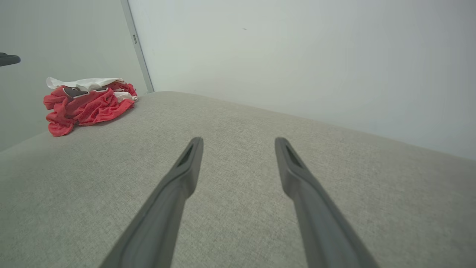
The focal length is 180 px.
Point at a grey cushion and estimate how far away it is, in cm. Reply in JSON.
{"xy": [81, 177], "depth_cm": 23.5}
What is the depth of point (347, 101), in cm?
44.0
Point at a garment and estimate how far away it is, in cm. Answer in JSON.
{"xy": [84, 108], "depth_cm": 36.4}
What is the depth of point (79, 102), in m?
0.364
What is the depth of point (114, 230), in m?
0.171
